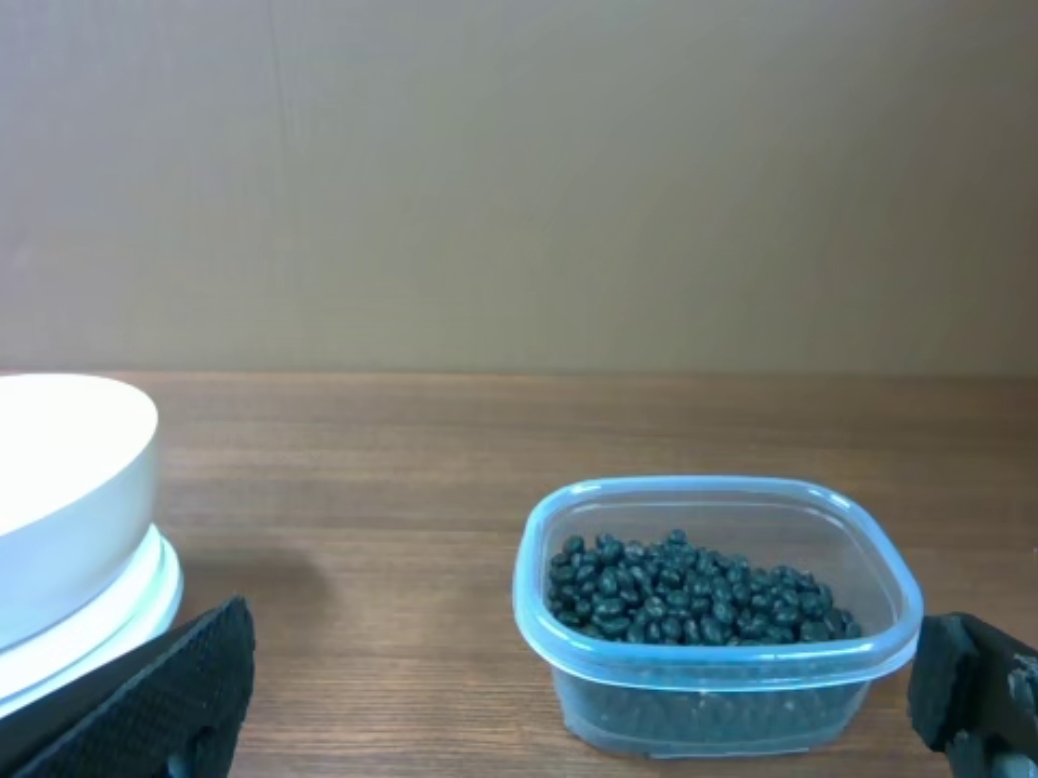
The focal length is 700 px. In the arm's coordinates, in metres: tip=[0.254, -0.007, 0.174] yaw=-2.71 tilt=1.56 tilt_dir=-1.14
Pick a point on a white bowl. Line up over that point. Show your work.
White bowl: pixel (31, 444)
Where the gripper would land: below the picture
Gap right in the picture: about -0.293 m
Gap up in the picture: about 0.244 m
Picture right, in the arm's axes = (cos(yaw), sin(yaw)) = (cos(-2.71), sin(-2.71)) = (-0.908, -0.418)
Picture up, in the arm's axes = (-sin(yaw), cos(yaw)) = (0.418, -0.908)
Move = gap right * picture right + gap up * picture up = -0.293 * (-0.908, -0.418) + 0.244 * (0.418, -0.908) = (0.368, -0.099) m
Target = tip + move = (0.254, -0.007) + (0.368, -0.099) = (0.622, -0.106) m
Distance to move = sqrt(0.368^2 + (-0.099)^2) = 0.381 m
Lined up already (within 0.02 m)? 0.381 >= 0.02, so no
